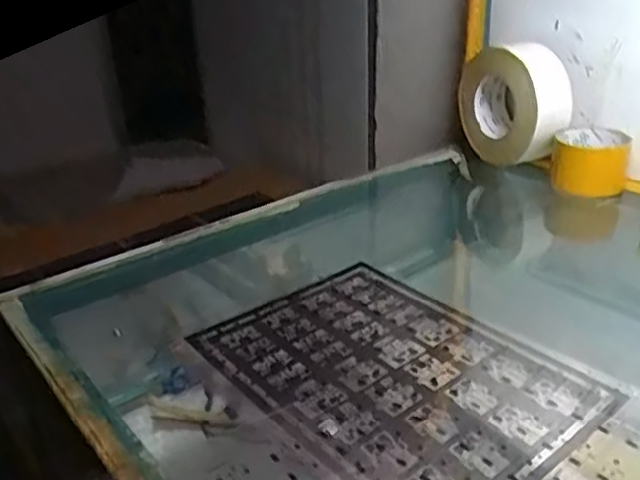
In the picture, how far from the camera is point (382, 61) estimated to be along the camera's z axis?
1.07 meters

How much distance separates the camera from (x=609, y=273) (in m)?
0.81

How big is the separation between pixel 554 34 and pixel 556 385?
0.49 metres

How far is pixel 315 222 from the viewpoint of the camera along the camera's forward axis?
0.77 metres

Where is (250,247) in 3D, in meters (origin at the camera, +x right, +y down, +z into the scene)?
(-0.078, 0.008, 0.708)

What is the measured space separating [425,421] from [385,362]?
2.49 inches

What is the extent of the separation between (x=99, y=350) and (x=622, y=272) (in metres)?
0.63

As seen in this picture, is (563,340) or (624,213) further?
(563,340)

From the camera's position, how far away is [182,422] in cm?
63.3

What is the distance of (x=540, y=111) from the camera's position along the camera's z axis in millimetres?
724

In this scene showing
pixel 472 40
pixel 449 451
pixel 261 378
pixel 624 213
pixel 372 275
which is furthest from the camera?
pixel 472 40

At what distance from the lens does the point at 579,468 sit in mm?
354

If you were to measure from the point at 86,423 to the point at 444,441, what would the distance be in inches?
8.80

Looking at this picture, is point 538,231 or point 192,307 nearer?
point 192,307

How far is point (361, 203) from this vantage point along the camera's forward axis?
2.631 feet

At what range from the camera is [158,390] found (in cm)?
68.7

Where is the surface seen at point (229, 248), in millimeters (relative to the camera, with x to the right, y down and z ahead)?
(-96, 9, 673)

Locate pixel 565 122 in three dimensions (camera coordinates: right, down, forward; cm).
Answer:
(28.7, -13.7, 74.5)

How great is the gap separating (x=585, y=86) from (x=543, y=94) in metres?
0.06

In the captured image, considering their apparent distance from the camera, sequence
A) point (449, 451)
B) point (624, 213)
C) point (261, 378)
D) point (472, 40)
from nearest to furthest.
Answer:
point (449, 451) → point (261, 378) → point (624, 213) → point (472, 40)

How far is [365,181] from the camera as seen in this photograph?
78.0 cm

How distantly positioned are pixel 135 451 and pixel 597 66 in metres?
0.64

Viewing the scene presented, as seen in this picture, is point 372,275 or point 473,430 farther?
point 372,275
